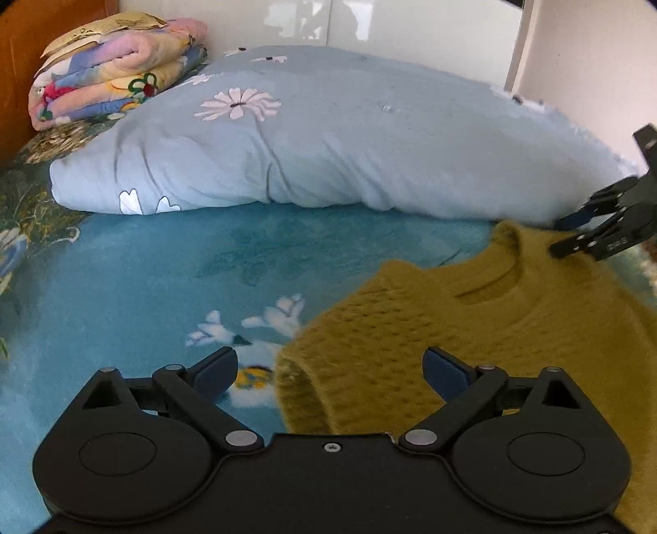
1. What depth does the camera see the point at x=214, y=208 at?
28.4 centimetres
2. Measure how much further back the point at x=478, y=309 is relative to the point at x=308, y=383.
5.0 centimetres
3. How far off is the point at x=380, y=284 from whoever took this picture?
20.4 centimetres
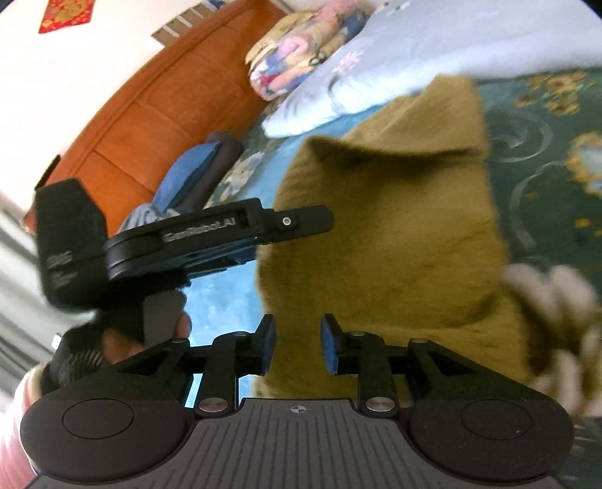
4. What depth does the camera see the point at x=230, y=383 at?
6.5 centimetres
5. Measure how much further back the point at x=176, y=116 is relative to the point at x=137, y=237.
89.4 centimetres
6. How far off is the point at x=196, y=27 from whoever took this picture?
99.4 centimetres
